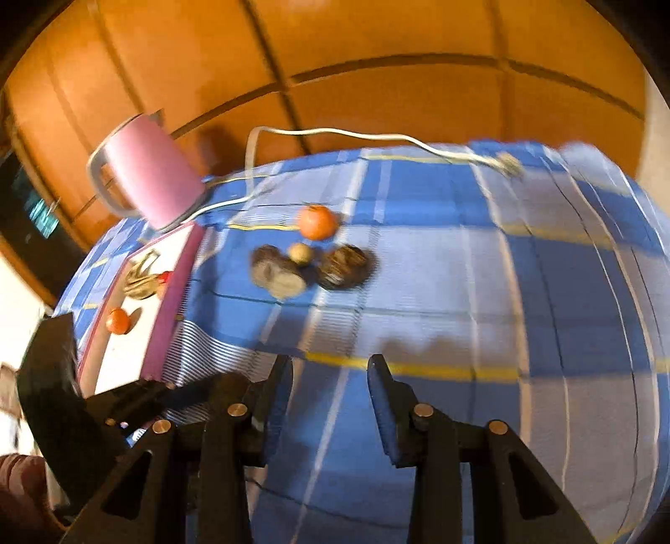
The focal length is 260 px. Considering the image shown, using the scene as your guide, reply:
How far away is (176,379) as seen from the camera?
0.679 ft

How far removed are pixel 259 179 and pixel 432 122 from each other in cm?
32.1

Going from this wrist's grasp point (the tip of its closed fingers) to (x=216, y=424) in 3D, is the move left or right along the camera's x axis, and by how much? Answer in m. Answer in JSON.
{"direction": "left", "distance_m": 0.036}

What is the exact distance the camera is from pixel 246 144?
458 millimetres

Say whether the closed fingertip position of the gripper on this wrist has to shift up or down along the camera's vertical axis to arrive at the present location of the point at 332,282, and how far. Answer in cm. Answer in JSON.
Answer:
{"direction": "up", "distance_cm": 4.5}

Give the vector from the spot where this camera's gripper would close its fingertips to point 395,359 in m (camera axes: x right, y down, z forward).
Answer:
(0.046, 0.011, 0.046)

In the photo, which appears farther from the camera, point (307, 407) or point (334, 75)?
point (334, 75)

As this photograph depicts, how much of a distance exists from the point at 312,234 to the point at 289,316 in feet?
0.309

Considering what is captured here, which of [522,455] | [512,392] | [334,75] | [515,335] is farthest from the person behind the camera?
[334,75]

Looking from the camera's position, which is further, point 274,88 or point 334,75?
point 274,88

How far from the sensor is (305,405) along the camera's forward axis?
170 millimetres

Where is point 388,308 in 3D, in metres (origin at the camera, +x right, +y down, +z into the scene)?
(0.048, 0.013, 0.203)

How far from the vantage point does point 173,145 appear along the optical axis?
1.162 feet

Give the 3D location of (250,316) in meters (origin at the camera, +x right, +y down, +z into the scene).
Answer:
(-0.075, 0.023, 0.235)

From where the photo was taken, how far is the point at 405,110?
1.105 ft

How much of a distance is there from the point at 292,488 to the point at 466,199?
32.2 centimetres

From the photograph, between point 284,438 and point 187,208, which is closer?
point 284,438

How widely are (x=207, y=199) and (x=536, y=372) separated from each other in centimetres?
54.7

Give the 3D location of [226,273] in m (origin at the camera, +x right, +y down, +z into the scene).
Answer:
(-0.119, -0.022, 0.281)

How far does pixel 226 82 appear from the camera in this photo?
33.9 cm

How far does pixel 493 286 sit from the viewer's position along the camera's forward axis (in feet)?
0.608

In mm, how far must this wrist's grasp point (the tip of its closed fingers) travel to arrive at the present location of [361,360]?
59

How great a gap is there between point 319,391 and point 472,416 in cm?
10.8

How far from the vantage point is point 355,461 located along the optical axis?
0.447ft

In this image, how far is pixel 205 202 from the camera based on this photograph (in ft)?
1.423

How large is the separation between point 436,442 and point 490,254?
0.202 meters

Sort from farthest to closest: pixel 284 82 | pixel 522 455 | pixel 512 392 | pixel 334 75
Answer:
1. pixel 284 82
2. pixel 334 75
3. pixel 512 392
4. pixel 522 455
